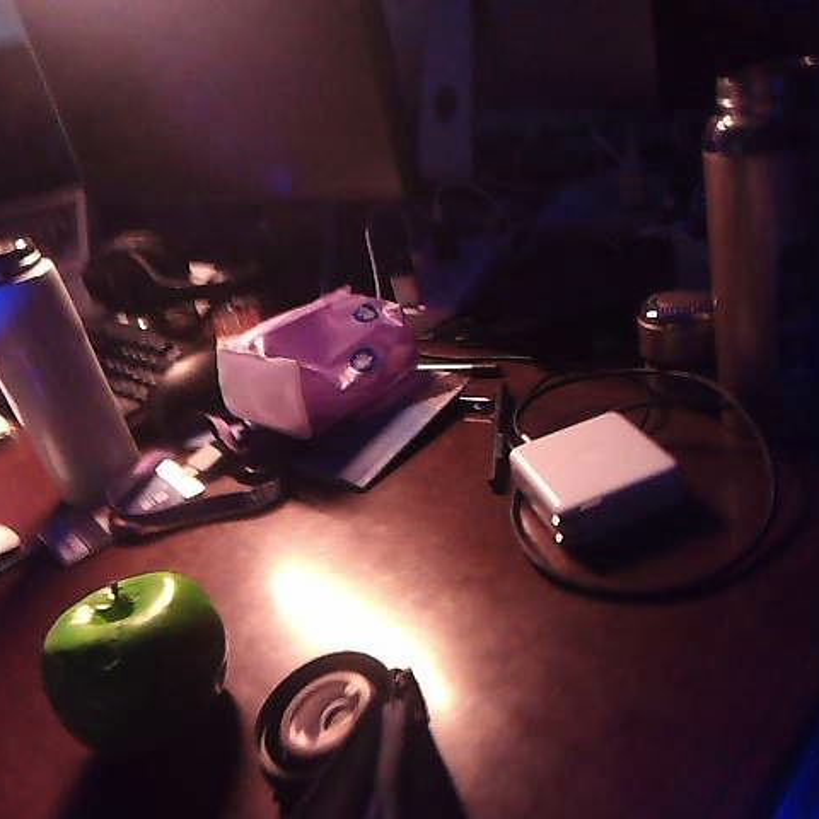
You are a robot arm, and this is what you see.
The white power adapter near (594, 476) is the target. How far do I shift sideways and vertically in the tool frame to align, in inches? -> right by 3.0 and down by 7.3
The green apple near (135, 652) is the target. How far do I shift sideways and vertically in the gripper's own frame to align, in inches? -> left by 5.5 and down by 7.4
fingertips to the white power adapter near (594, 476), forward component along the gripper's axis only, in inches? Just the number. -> 11.8
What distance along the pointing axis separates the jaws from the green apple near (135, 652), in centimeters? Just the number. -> 16.9
